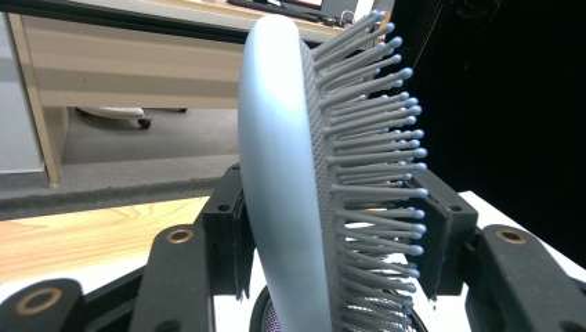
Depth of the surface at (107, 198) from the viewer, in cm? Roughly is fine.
117 centimeters
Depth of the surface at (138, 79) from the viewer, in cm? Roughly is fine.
113 centimeters
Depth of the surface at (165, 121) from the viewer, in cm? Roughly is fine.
181 centimeters
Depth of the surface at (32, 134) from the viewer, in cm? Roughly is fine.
104 centimeters
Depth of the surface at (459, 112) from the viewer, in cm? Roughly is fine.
133 centimeters
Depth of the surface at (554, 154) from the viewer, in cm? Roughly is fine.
101 centimeters
